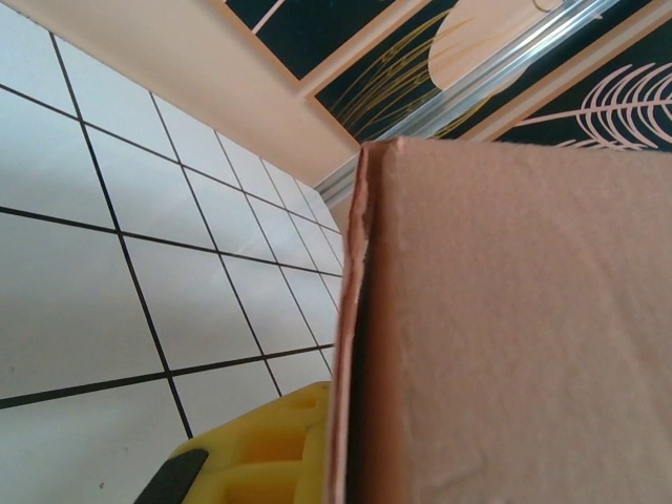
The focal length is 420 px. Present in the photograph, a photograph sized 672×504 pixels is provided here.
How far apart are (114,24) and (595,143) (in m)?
0.691

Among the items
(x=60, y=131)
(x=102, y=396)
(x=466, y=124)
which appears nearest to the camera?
(x=102, y=396)

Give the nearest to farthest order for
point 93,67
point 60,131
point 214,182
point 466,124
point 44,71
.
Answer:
point 60,131 < point 44,71 < point 93,67 < point 214,182 < point 466,124

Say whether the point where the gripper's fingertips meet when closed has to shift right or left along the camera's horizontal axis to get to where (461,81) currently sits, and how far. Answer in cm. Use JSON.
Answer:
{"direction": "right", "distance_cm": 22.6}

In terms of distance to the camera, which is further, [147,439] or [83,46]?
[83,46]

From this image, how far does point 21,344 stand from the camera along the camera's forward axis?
0.180 metres

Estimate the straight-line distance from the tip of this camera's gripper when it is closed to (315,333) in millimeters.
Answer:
342

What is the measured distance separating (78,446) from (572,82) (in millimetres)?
811

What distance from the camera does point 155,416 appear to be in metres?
0.217

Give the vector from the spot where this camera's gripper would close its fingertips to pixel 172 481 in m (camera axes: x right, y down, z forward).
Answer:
(-0.024, -0.003, -0.037)

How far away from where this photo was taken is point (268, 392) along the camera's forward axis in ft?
1.012

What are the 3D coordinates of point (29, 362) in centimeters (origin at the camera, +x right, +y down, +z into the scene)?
(-13.2, 4.7, 17.9)

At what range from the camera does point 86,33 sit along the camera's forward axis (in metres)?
0.369

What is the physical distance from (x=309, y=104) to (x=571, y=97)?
0.443 metres

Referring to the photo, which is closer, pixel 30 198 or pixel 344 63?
pixel 30 198

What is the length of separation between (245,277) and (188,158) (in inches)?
5.51

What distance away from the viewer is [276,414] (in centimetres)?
7.6

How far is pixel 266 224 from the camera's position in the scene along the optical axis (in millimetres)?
485

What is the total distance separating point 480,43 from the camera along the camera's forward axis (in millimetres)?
676

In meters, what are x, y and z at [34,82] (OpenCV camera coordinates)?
(-0.206, -0.118, 0.283)

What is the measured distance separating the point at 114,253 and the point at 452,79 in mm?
657

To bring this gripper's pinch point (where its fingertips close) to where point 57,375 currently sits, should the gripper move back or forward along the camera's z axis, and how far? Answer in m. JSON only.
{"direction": "forward", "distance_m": 0.092}

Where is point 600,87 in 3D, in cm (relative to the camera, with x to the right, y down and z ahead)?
(43.4, -27.2, 67.1)

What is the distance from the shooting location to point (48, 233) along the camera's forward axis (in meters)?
0.224

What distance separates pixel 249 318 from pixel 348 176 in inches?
20.20

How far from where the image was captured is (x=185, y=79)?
466 millimetres
